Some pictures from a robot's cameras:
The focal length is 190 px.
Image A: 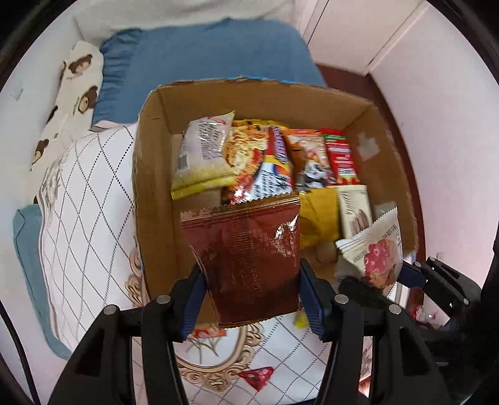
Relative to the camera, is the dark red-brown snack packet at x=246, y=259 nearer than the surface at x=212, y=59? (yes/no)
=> yes
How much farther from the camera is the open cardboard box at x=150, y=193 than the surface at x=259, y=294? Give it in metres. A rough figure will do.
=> 0.07 m
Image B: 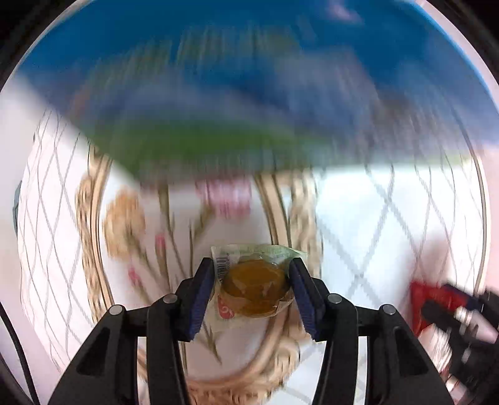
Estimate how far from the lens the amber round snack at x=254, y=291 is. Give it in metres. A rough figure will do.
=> 0.10 m
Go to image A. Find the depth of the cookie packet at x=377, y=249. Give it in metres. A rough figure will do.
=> 0.12 m
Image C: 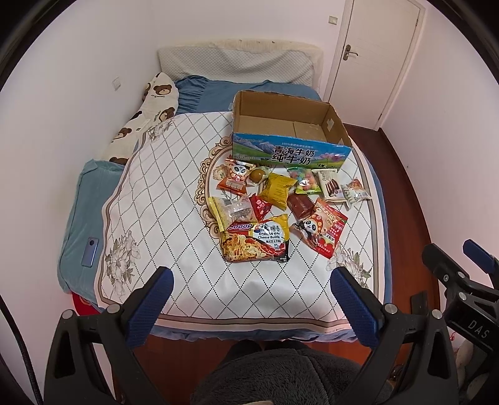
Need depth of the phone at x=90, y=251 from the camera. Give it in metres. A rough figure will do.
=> 0.52 m
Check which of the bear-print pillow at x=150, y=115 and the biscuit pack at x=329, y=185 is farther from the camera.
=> the bear-print pillow
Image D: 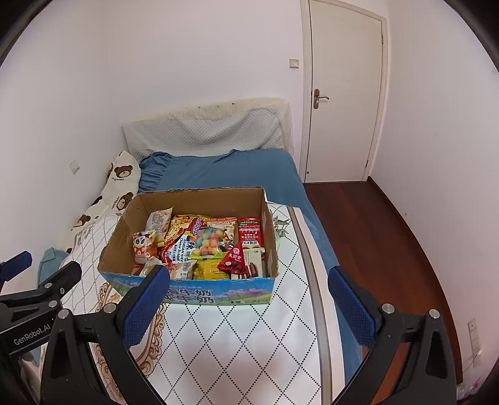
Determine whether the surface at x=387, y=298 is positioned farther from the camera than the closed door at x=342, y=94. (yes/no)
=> no
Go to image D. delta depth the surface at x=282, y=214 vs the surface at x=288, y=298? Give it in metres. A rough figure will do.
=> 0.21 m
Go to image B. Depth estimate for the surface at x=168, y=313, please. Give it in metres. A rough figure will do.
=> 0.06 m
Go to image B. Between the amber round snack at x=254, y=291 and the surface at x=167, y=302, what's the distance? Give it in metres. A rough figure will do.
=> 0.05 m
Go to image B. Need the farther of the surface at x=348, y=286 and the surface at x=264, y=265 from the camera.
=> the surface at x=348, y=286
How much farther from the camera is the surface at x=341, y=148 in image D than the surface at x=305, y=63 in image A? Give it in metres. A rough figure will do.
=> 1.03 m
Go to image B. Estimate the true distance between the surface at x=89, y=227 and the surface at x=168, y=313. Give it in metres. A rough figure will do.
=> 0.15 m
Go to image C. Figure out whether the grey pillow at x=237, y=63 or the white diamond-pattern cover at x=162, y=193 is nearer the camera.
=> the white diamond-pattern cover
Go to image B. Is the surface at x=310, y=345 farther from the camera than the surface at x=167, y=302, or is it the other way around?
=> the surface at x=310, y=345
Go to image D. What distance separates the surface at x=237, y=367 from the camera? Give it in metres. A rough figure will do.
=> 0.26 m
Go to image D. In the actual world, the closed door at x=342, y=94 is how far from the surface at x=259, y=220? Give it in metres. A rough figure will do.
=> 1.72 m
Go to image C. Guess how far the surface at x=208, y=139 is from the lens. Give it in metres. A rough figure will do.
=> 0.50 m
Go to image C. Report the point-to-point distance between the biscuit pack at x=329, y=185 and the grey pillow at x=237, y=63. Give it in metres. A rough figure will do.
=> 1.57 m
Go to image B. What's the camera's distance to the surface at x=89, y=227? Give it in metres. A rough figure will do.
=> 0.14 m
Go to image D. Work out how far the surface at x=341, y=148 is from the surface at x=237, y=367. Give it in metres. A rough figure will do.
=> 2.12 m
